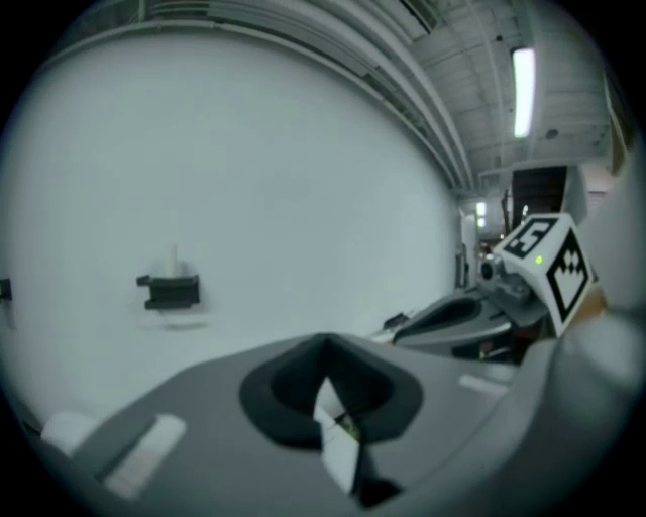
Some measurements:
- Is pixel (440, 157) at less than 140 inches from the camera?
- Yes
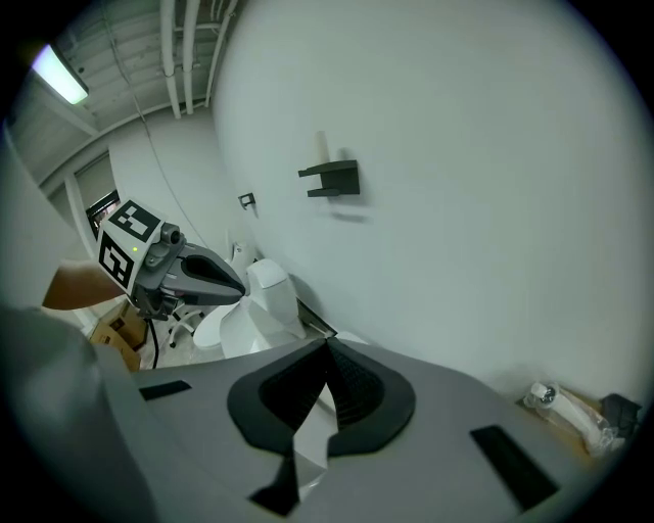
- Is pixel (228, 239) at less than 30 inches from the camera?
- No
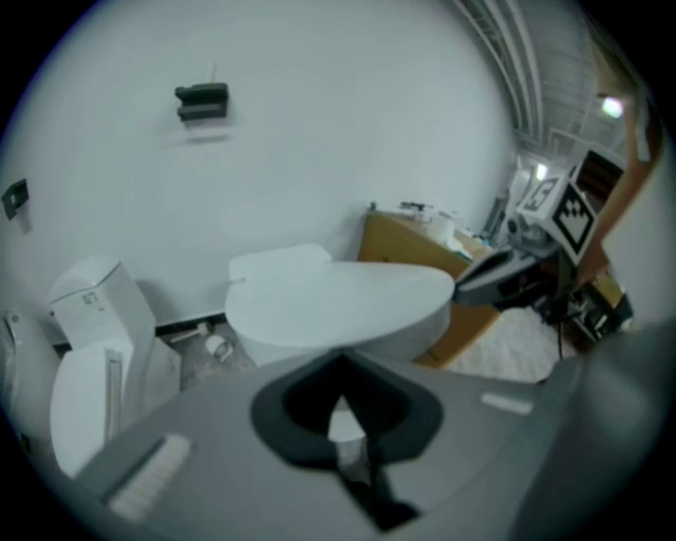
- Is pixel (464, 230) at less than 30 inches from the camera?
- No
